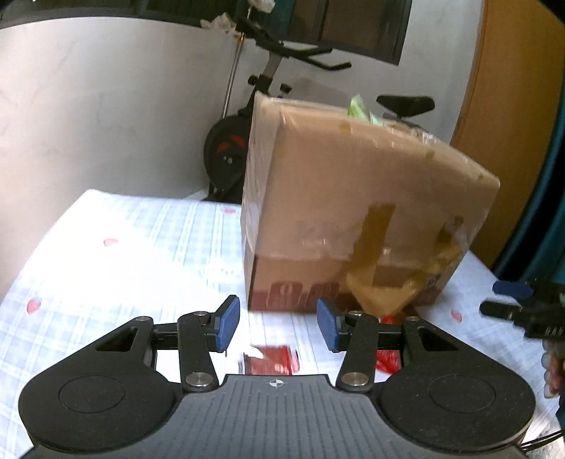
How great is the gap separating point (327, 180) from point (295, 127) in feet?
0.171

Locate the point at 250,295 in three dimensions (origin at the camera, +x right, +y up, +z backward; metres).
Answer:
(-0.027, -0.062, -0.284)

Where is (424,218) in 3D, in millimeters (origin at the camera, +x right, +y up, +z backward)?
(157, 22, -245)

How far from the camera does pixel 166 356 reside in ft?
0.755

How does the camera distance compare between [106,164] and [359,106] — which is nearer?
[359,106]

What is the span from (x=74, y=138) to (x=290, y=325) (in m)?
0.948

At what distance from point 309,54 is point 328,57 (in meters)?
0.452

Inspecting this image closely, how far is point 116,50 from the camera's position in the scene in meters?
0.650

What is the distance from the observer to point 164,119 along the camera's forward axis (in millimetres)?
1048

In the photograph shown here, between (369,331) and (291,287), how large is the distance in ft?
0.650

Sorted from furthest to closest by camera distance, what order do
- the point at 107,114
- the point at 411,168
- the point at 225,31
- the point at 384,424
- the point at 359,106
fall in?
the point at 225,31 → the point at 107,114 → the point at 359,106 → the point at 411,168 → the point at 384,424

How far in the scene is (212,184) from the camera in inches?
54.84

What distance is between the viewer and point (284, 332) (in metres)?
0.287

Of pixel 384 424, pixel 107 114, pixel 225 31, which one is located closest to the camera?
pixel 384 424

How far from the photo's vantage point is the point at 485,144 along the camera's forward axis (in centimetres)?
52.5

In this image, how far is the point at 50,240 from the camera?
1.039 ft

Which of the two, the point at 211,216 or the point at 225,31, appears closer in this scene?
the point at 211,216

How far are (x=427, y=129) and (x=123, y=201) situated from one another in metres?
1.244

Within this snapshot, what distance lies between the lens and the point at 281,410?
0.050 m

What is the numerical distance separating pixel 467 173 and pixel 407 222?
89 mm

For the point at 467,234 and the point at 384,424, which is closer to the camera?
the point at 384,424

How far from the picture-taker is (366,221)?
24.0 centimetres

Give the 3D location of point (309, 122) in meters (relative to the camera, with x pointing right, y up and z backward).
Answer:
(0.025, 0.087, -0.182)
